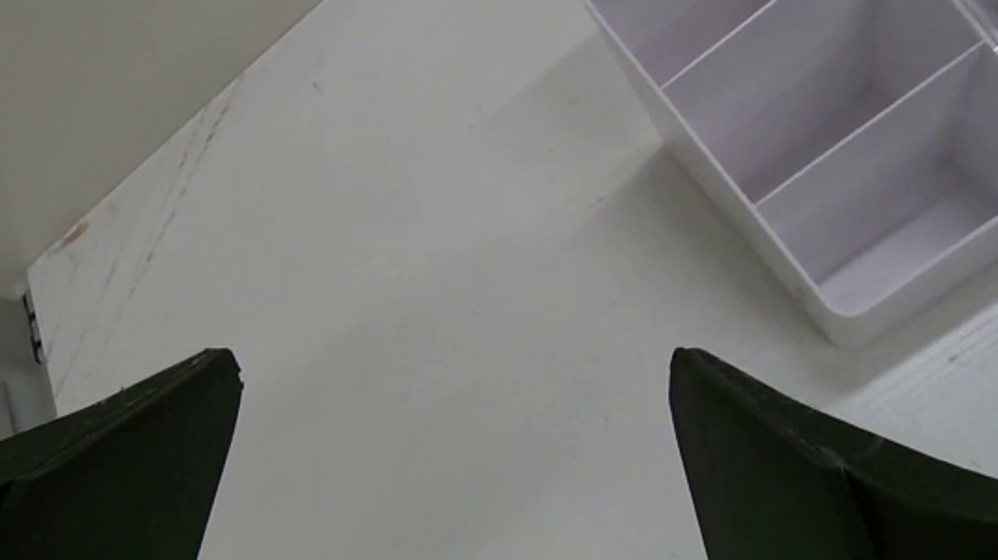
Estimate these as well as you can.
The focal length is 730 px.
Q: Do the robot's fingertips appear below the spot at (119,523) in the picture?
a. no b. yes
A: a. no
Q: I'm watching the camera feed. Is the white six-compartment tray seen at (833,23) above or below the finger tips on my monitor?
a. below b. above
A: b. above
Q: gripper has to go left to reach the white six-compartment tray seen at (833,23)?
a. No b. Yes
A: a. No
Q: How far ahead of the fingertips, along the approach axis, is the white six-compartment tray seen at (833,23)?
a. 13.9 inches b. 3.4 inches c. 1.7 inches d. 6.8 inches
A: d. 6.8 inches
